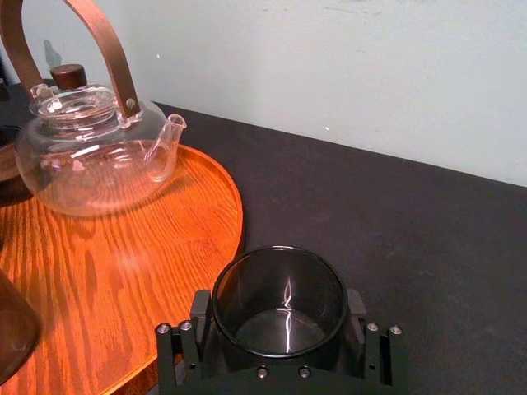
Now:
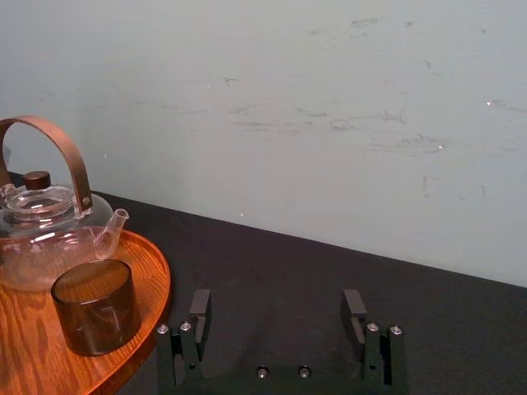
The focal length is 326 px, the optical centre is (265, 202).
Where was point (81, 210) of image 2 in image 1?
[125, 116]
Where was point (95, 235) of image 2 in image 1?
[146, 150]
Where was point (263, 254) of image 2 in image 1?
[361, 181]
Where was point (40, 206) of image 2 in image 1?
[77, 111]
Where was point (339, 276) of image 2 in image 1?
[476, 216]
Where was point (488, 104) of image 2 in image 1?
out of view
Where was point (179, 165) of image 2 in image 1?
[247, 63]
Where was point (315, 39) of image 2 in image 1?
out of view
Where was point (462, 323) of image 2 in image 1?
out of view
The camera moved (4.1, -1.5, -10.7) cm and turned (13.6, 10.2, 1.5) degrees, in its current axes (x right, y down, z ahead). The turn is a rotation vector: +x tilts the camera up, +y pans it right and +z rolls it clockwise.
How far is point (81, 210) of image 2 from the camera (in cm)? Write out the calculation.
Same point in image 1: (125, 116)
Lens distortion: small
Without the rotation = (125, 116) rotated by (-13.6, -10.2, -1.5) degrees = (55, 196)
Disparity in x = 55 - 81 = -26 px
Pixels from centre = 55 - 265 = -210 px
Depth = (focal length · move right - pixels from centre · move ahead) / disparity = (326 · 4.1 - (-210) · (-10.7)) / (-26) = (1336.6 - 2247) / (-26) = -910.4 / (-26) = 35.0 cm
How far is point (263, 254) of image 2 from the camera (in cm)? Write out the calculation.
Same point in image 1: (361, 181)
Lens distortion: small
Without the rotation = (361, 181) rotated by (-13.6, -10.2, -1.5) degrees = (301, 257)
Disparity in x = 301 - 263 = 38 px
Pixels from centre = 301 - 265 = 36 px
Depth = (focal length · move right - pixels from centre · move ahead) / disparity = (326 · 4.1 - 36 · (-10.7)) / 38 = (1336.6 - (-385.2)) / 38 = 1721.8 / 38 = 45.3 cm
